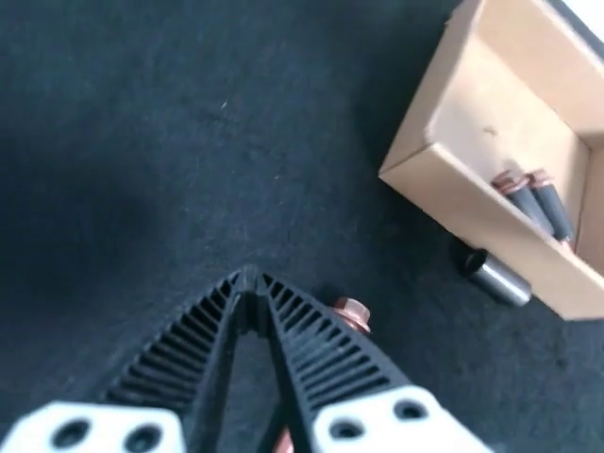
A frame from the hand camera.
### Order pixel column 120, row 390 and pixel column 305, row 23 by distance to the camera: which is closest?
Checking pixel column 120, row 390 against pixel column 305, row 23, the one with less depth is pixel column 120, row 390.

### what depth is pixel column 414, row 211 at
The depth at pixel column 414, row 211 is 10.6 in.

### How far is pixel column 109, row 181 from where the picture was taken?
The camera is separated from pixel column 109, row 181 by 7.8 in.

